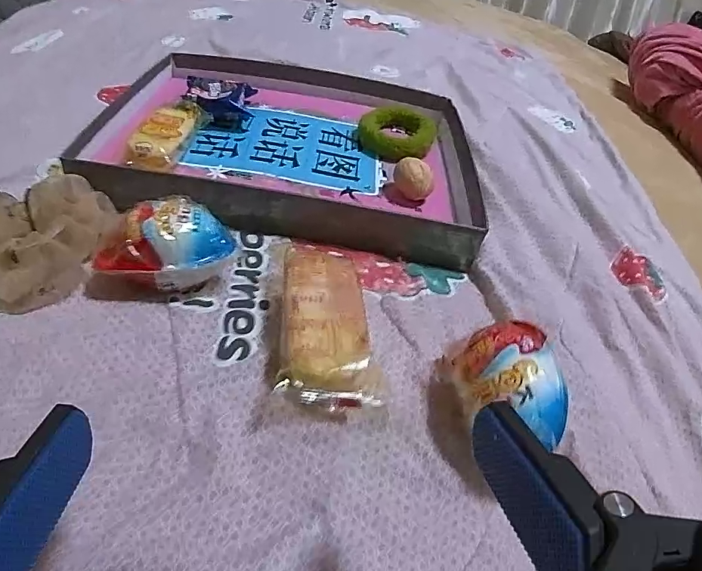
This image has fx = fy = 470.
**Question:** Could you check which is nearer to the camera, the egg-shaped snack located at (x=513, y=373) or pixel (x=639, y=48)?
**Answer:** egg-shaped snack located at (x=513, y=373)

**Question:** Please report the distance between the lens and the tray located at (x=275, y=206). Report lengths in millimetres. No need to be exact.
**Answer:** 294

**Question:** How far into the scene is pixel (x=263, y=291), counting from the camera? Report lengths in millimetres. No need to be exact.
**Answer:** 262

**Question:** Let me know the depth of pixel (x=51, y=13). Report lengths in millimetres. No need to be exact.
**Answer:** 553

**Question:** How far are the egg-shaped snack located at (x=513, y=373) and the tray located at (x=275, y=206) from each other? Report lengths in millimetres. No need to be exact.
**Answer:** 182

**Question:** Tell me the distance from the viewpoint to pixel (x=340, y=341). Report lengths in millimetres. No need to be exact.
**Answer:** 207

